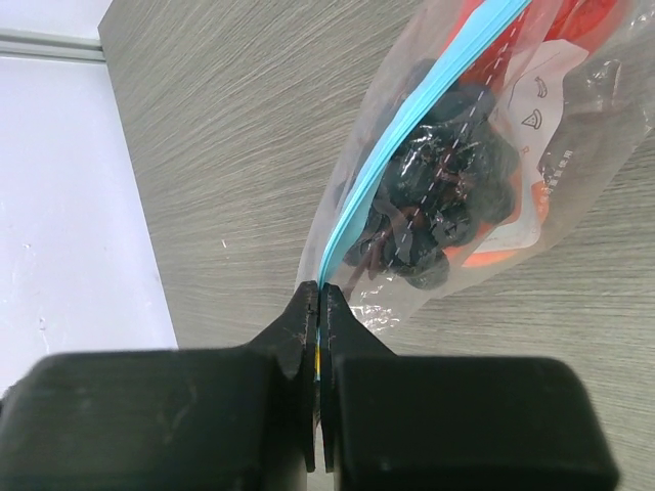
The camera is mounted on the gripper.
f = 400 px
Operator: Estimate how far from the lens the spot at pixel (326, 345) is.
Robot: Its depth is about 8.7 cm.
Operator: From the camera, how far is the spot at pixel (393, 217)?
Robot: Its depth is about 15.1 cm.
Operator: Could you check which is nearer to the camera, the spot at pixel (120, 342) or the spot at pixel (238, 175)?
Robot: Closer: the spot at pixel (238, 175)
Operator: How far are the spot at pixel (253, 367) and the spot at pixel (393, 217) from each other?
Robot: ~12.0 cm
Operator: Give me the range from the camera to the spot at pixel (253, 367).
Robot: Looks like 3.7 cm.
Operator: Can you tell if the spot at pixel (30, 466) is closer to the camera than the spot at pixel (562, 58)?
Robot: Yes.
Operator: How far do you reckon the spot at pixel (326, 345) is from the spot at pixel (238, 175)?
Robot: Around 37.4 cm.
